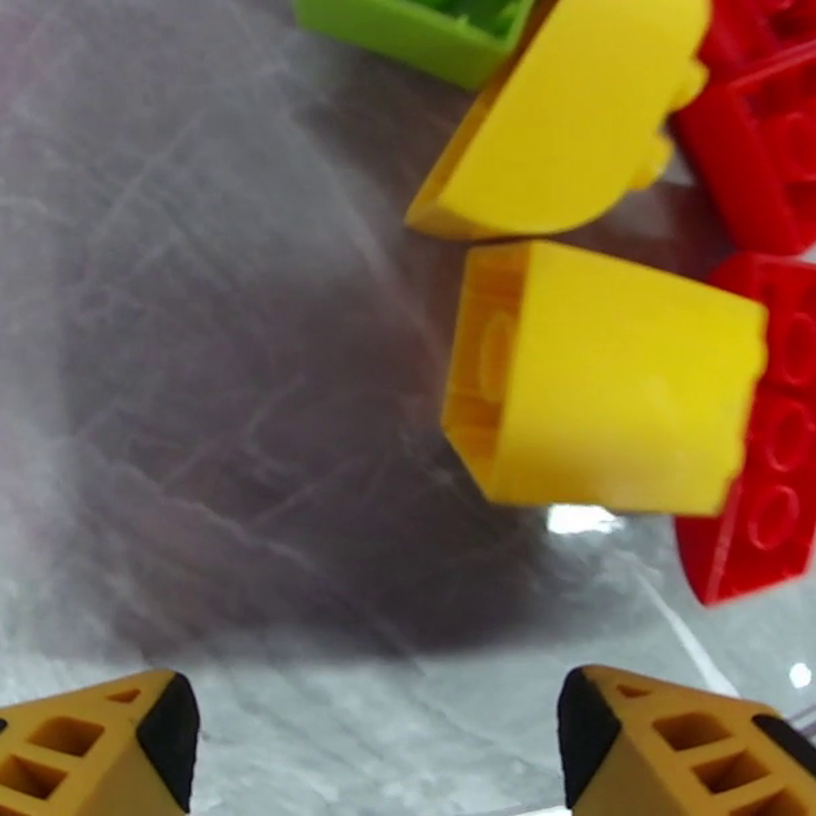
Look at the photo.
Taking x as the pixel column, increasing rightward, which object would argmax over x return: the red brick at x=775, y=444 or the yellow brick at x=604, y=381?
The red brick.
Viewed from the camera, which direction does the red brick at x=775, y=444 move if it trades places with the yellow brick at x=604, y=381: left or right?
Left.
